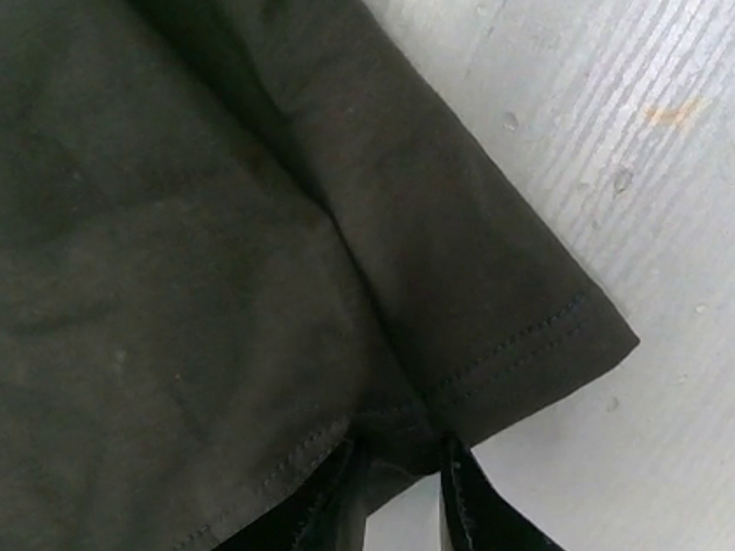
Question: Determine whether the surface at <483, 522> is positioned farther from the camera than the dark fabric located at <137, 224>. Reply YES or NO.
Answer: NO

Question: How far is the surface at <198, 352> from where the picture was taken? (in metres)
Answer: ~0.147 metres

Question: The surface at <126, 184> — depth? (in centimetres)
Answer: ~13.8 centimetres

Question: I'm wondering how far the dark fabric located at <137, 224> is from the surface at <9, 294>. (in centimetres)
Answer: ~3.2 centimetres

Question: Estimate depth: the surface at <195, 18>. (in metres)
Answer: ~0.131 metres

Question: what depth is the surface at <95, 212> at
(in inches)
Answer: ~5.5 inches

